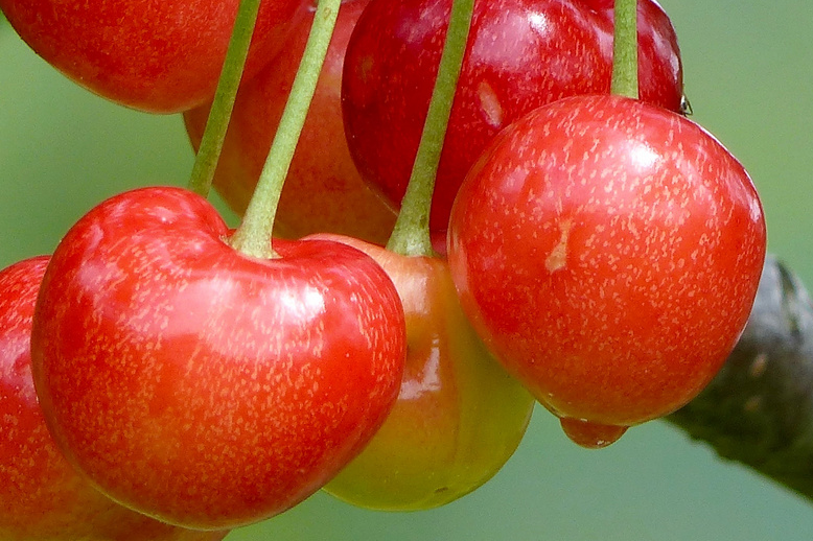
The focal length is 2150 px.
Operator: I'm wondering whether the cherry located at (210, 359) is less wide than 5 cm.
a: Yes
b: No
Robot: a
